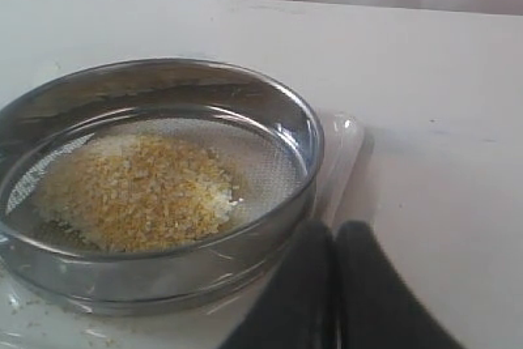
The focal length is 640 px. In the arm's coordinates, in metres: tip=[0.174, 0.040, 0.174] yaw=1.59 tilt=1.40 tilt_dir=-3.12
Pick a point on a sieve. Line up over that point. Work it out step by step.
Sieve: at (143, 181)
Spot straight below the gripper: below the image
Gap right in the image ~ -0.104 m
Gap up in the image ~ 0.223 m
Image right, in the arm's axes = (cos(yaw), sin(yaw)) = (cos(1.59), sin(1.59)) = (-0.019, 1.000)
Image up, in the arm's axes = (-sin(yaw), cos(yaw)) = (-1.000, -0.019)
Move = gap right * image right + gap up * image up = -0.104 * (-0.019, 1.000) + 0.223 * (-1.000, -0.019) = (-0.221, -0.108) m
Goal = tip + move = (0.174, 0.040) + (-0.221, -0.108) = (-0.047, -0.068) m
Distance to move = sqrt((-0.221)**2 + (-0.108)**2) = 0.246 m
Already lined up (within 0.02 m)? 0.246 >= 0.02, so no
